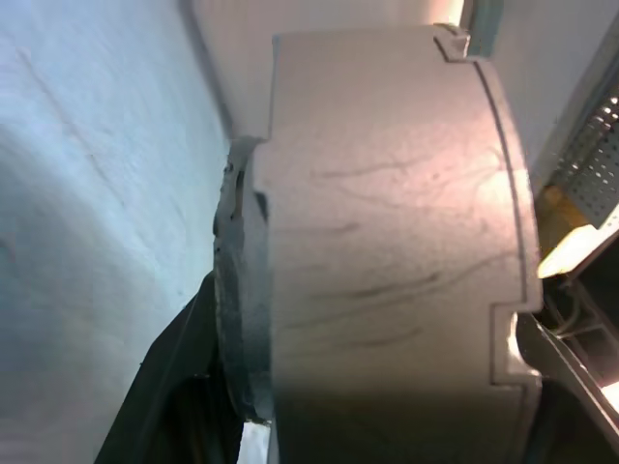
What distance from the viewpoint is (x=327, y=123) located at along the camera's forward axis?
64 mm

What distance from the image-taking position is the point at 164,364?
0.219ft

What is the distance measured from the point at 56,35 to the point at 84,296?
3.94 inches

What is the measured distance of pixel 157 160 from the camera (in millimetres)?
224

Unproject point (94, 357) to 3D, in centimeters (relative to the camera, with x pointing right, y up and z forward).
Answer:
(-6.6, -3.7, 11.6)

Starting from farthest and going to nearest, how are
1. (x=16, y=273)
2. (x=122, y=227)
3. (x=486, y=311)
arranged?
(x=122, y=227), (x=16, y=273), (x=486, y=311)

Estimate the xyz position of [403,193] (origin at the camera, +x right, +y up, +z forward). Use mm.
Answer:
(15, 7, 61)

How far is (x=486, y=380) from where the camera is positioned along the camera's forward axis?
5.9 cm

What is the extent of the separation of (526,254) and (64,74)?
6.34 inches

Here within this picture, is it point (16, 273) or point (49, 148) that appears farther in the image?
point (49, 148)

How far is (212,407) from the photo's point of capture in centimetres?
6.6

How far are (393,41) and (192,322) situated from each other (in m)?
0.065

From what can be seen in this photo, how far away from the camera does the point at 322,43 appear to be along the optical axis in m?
0.071

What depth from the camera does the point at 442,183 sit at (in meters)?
0.061

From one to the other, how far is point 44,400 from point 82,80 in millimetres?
124

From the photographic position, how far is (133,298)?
153 mm

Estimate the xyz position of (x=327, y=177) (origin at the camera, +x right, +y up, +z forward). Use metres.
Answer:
(0.003, 0.009, 0.061)

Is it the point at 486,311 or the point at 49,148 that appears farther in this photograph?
the point at 49,148

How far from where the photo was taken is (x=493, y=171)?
6.1 cm

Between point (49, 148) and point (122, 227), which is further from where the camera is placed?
point (122, 227)

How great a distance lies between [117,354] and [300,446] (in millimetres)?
95

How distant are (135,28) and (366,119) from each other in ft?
0.813

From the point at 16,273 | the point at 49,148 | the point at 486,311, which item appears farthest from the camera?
the point at 49,148
